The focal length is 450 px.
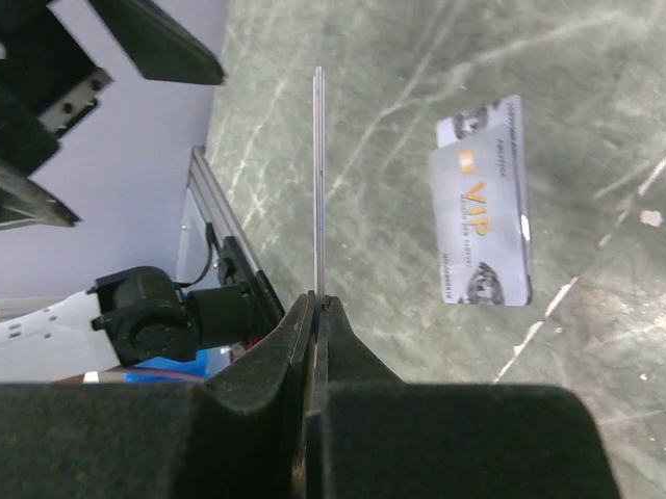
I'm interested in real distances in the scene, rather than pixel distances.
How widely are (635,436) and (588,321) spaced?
0.151ft

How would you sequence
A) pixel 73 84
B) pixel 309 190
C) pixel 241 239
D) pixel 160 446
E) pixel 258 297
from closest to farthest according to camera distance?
pixel 160 446 → pixel 73 84 → pixel 309 190 → pixel 258 297 → pixel 241 239

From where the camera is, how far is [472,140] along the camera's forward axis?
23.1cm

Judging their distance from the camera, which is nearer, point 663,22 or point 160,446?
point 160,446

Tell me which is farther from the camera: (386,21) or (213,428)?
(386,21)

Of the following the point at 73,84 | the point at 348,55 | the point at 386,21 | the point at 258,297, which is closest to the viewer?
the point at 73,84

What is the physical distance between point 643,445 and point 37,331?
16.59 inches

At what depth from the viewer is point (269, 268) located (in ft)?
1.528

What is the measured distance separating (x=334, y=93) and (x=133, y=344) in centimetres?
27.8

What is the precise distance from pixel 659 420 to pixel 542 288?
0.065m

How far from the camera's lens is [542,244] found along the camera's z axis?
0.203 meters

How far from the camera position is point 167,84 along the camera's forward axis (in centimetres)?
58.9

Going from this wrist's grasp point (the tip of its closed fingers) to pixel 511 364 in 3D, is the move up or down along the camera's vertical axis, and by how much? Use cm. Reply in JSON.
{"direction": "down", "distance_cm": 3.9}

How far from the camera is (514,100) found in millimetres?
210

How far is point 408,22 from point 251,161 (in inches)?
10.30

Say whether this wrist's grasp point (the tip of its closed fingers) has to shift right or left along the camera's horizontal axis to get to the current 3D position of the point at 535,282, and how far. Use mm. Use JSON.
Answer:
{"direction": "right", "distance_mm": 98}

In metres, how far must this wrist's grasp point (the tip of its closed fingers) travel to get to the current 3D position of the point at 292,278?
0.275

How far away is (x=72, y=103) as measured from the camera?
240 mm

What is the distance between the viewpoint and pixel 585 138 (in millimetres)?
184

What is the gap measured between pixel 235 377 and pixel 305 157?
0.323 m

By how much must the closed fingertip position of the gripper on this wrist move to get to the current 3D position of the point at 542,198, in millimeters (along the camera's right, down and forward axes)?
(99, -41, 52)

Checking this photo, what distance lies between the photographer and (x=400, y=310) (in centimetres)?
29.2

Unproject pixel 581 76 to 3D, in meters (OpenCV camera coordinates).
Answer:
(0.103, -0.072, 0.184)

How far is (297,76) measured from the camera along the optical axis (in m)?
0.391

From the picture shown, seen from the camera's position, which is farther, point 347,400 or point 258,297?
point 258,297

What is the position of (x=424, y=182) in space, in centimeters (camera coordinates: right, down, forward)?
(5.4, -4.0, 26.6)

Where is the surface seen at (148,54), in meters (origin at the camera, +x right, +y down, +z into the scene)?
(-0.092, -0.097, 0.224)
